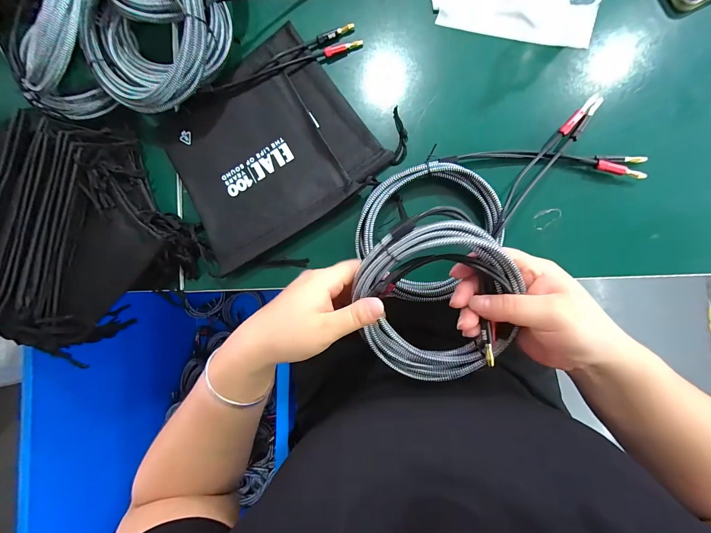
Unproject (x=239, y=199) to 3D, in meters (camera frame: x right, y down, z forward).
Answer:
(-0.138, -0.079, 0.356)

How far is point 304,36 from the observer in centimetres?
34.9

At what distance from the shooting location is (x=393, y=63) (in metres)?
0.338

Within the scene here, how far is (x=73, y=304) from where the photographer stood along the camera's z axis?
1.163ft

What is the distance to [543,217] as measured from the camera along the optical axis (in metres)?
0.312

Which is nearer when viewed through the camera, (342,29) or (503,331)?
(503,331)

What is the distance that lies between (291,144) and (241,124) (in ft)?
0.218

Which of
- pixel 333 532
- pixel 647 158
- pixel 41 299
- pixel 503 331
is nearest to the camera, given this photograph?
pixel 333 532

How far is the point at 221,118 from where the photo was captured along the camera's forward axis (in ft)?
1.177

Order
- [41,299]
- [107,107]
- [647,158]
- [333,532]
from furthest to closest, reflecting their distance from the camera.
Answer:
[107,107] > [41,299] > [647,158] > [333,532]

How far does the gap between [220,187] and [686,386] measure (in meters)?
0.483

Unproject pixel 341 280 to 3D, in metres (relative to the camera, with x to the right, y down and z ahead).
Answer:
(-0.012, 0.012, 0.259)

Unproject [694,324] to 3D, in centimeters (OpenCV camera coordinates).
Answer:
(101.7, 17.5, 89.7)

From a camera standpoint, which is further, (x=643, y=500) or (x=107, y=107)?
(x=107, y=107)

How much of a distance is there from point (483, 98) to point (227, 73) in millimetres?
294

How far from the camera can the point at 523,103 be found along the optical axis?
31.8cm

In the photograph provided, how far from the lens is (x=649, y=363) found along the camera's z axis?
23.3 cm

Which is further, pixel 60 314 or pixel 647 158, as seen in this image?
pixel 60 314

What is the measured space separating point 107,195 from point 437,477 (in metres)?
0.419

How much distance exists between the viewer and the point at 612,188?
0.300 meters

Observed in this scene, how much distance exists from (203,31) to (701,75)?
0.500 m

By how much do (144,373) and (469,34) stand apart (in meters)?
1.113

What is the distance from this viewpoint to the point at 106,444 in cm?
80.9
